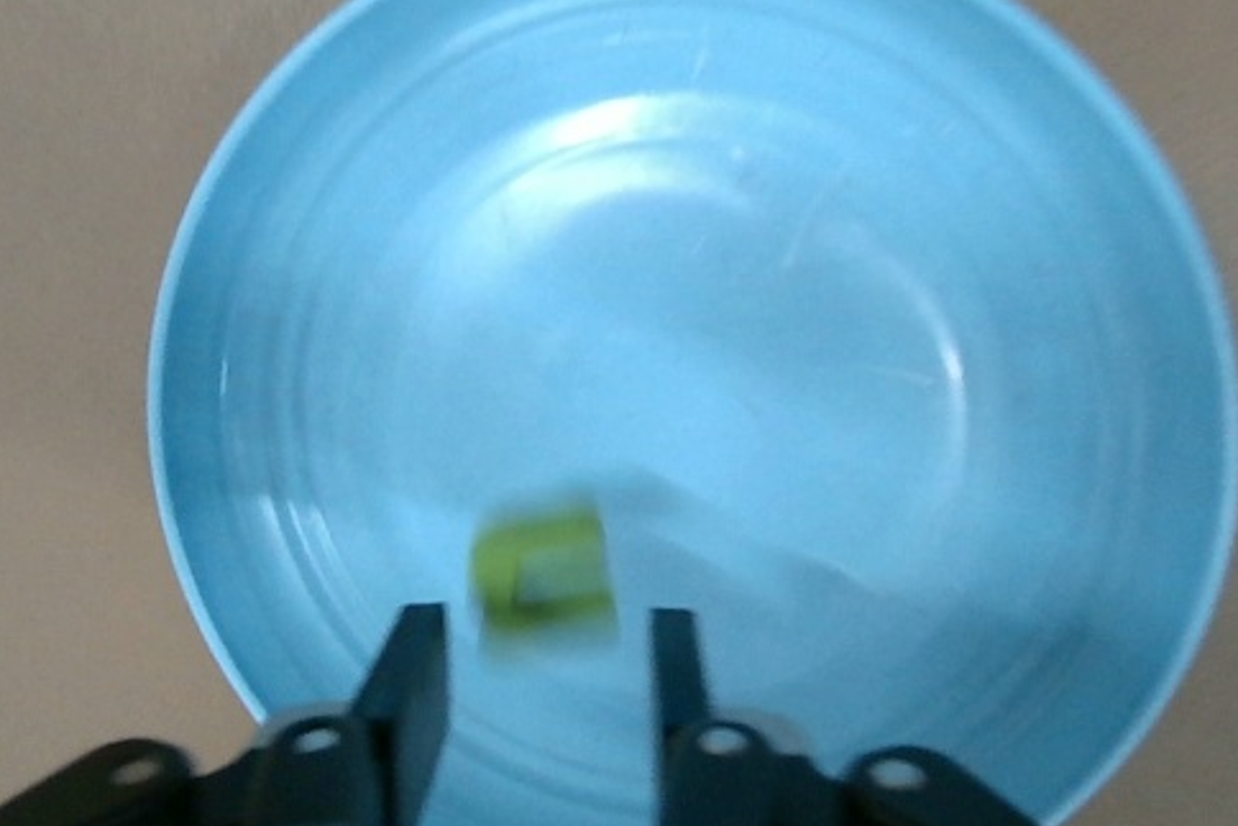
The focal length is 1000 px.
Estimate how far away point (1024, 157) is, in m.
0.173
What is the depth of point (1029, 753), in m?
0.189
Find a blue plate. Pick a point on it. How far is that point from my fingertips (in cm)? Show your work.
Where the fingertips would meet: at (544, 700), depth ≈ 16.4 cm
Blue plate: at (704, 213), depth ≈ 19.4 cm
Ahead = object depth − fingertip depth = 19.4 − 16.4 = 3.0 cm
Right of the fingertips ≈ 2.9 cm
Down from the fingertips ≈ -8.4 cm
Distance = √(ahead² + right² + down²) = √(3.0² + 2.9² + (-8.4)²) = 9.4 cm
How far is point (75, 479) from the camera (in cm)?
23.1
